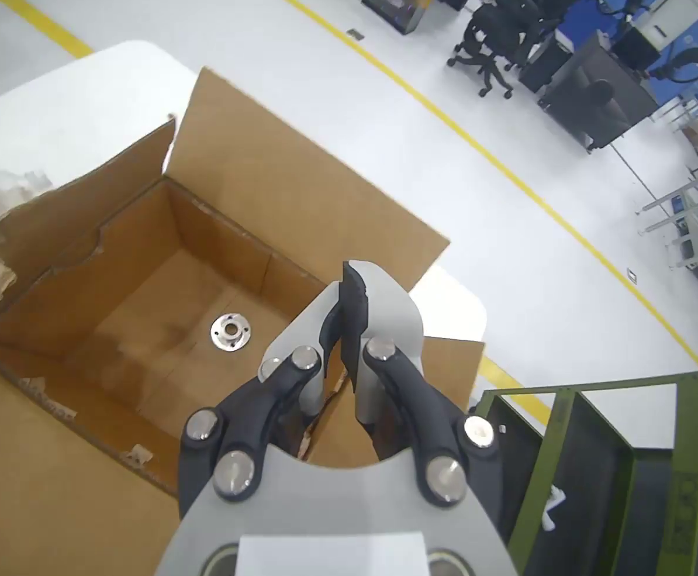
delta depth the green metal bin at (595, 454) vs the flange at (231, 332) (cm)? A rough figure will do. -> 40 centimeters
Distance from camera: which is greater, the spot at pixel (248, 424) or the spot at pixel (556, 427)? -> the spot at pixel (556, 427)
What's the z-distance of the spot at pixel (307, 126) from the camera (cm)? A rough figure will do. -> 147 centimeters
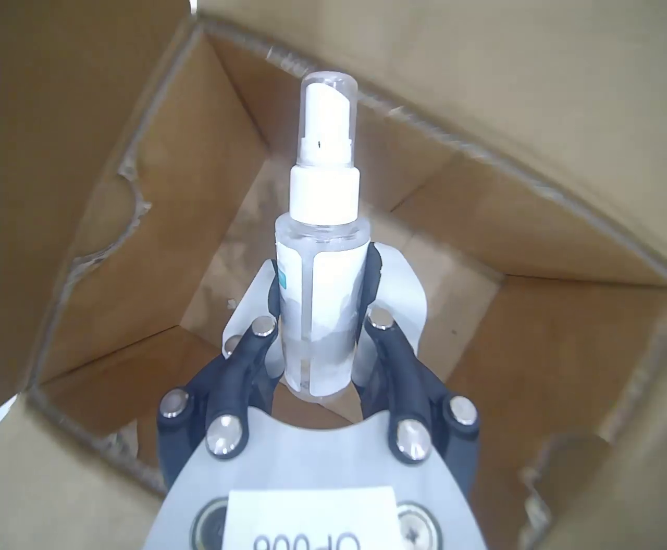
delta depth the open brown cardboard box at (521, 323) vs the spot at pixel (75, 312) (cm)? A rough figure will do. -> 7 centimeters
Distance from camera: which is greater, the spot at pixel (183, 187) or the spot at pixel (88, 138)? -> the spot at pixel (183, 187)
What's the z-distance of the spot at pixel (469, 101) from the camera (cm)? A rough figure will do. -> 10 centimeters
